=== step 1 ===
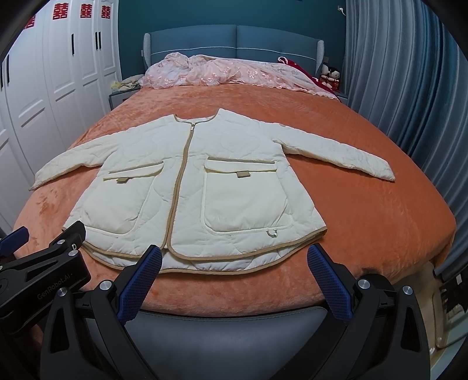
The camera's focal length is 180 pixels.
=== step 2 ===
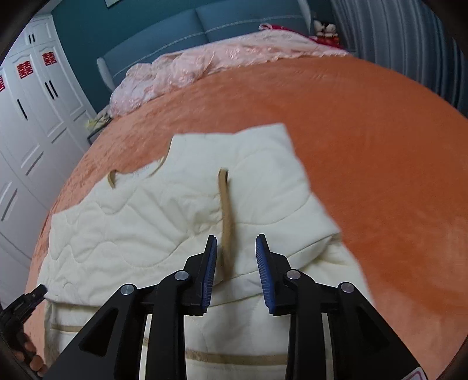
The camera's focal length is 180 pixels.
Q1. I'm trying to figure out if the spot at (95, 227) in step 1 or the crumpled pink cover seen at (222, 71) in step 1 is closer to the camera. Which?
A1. Looking at the spot at (95, 227) in step 1 and the crumpled pink cover seen at (222, 71) in step 1, what sits nearer the lens is the spot at (95, 227) in step 1.

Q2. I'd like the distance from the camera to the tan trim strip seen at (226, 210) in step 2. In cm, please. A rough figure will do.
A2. In camera coordinates, the tan trim strip seen at (226, 210) in step 2 has a depth of 15 centimetres.

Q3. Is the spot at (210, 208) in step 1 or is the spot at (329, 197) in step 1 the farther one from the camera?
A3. Depth comparison of the spot at (210, 208) in step 1 and the spot at (329, 197) in step 1: the farther is the spot at (329, 197) in step 1.

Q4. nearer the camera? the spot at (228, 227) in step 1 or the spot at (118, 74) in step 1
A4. For the spot at (228, 227) in step 1 versus the spot at (118, 74) in step 1, closer to the camera is the spot at (228, 227) in step 1.

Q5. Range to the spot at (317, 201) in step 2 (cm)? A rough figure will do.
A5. By my estimate, the spot at (317, 201) in step 2 is 13 centimetres from the camera.

